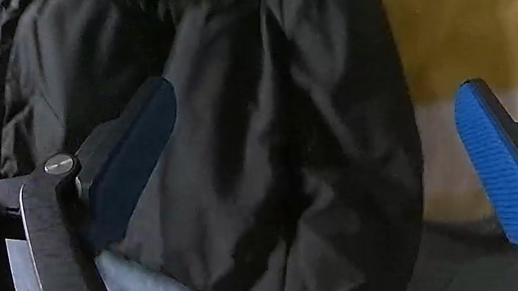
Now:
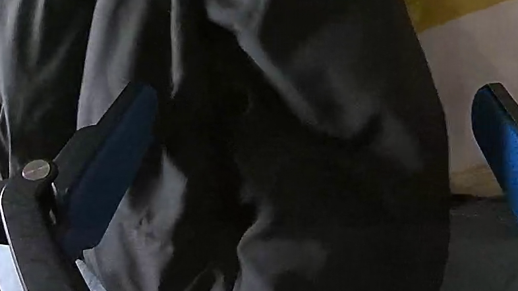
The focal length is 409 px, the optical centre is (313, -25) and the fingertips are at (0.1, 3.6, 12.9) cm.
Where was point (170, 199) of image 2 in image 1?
[256, 188]
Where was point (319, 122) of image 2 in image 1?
[357, 153]
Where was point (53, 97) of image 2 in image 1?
[109, 110]
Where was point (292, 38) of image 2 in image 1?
[350, 101]
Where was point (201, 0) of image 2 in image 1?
[283, 67]
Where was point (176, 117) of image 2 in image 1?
[265, 141]
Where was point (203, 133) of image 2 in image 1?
[280, 152]
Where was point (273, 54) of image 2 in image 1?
[337, 110]
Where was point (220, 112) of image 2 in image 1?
[288, 143]
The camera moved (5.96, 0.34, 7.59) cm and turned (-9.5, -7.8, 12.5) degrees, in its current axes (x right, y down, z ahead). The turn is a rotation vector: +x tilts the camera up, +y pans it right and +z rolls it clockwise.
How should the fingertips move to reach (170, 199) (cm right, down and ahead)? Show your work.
In image 1: (256, 188)
Lens distortion: too large to triangulate
Estimated depth ≈ 11.3 cm
Right of the camera ≈ -4.6 cm
Down from the camera ≈ 7.3 cm
Offset = (right, down, depth) - fingertips = (-4.6, 7.3, 11.3) - (0.1, 3.6, 12.9) = (-4.7, 3.7, -1.6) cm
Between the fingers? no
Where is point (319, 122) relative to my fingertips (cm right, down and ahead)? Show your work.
In image 1: (357, 153)
Lens distortion: too large to triangulate
Estimated depth ≈ 11.4 cm
Right of the camera ≈ 0.2 cm
Down from the camera ≈ 4.3 cm
Offset = (right, down, depth) - fingertips = (0.2, 4.3, 11.4) - (0.1, 3.6, 12.9) = (0.1, 0.7, -1.5) cm
Between the fingers? yes
